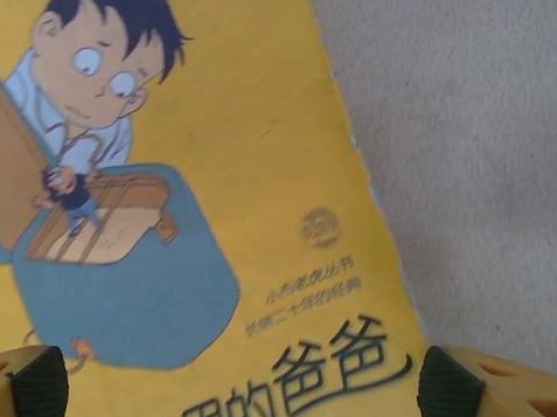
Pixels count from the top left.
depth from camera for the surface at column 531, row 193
about 12.1cm
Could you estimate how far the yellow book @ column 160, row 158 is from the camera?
about 11.2cm
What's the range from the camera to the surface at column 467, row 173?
about 12.2cm
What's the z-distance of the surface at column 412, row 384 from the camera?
about 10.8cm
